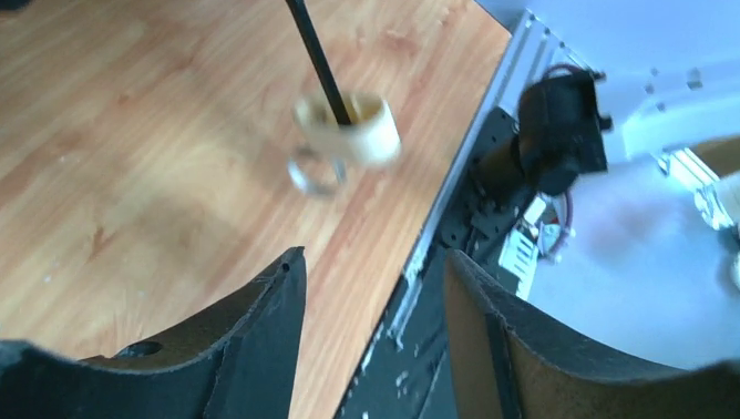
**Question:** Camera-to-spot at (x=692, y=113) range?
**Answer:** The camera is 13in from the spot at (x=692, y=113).

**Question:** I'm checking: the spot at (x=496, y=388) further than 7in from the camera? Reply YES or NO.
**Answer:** NO

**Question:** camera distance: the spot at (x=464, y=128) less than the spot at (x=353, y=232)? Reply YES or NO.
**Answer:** NO

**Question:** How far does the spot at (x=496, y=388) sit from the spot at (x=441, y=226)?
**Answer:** Straight line: 15in.

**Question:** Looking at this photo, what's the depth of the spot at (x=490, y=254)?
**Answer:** Looks like 18in.

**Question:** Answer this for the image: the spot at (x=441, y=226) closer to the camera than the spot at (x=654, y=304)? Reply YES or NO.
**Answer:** YES

